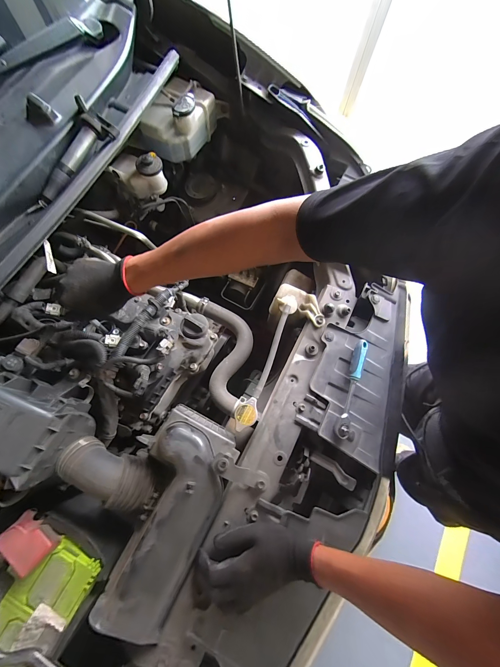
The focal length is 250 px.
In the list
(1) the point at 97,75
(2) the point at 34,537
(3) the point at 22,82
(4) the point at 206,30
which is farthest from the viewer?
(4) the point at 206,30

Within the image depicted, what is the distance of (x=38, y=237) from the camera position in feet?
1.292

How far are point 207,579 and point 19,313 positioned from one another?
1.923 ft

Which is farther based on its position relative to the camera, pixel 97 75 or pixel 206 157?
pixel 206 157

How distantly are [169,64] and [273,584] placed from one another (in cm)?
96.9

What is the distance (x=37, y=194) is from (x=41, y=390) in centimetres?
32.4

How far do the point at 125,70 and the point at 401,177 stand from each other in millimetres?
648

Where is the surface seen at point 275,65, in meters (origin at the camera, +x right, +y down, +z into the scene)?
(0.061, -0.646, 0.611)

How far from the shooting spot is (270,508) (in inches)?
17.35

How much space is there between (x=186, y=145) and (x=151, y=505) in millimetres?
755

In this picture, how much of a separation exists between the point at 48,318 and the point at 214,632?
24.87 inches

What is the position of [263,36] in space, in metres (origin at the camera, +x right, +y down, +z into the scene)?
(0.033, -0.706, 0.603)

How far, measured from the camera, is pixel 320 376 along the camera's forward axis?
0.505 meters

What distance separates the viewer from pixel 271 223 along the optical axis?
31.6 cm

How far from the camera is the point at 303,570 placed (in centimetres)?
38.1

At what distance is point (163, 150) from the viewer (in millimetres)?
608

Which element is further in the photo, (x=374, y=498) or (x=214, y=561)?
(x=374, y=498)

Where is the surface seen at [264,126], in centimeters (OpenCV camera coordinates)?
(3.6, -52.5, 64.3)

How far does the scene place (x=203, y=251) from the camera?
0.363 m

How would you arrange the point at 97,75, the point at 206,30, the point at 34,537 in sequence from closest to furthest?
1. the point at 34,537
2. the point at 97,75
3. the point at 206,30

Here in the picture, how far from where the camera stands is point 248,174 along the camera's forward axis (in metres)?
0.738

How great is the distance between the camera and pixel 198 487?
406 millimetres

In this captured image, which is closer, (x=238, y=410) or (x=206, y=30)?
(x=238, y=410)
